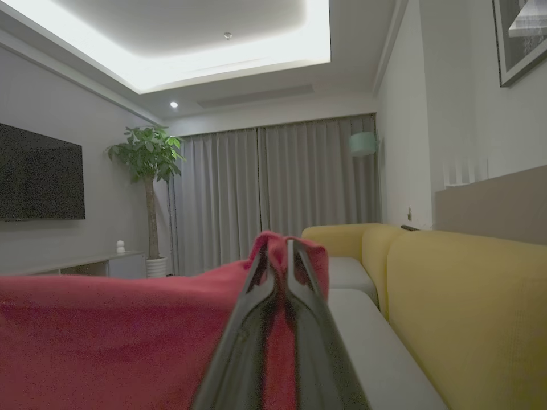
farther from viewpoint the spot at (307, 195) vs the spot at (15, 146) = spot at (307, 195)
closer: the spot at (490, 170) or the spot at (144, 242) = spot at (490, 170)
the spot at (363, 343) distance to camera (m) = 0.85
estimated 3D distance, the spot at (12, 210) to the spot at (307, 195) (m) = 2.94
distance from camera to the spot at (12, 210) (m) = 2.08
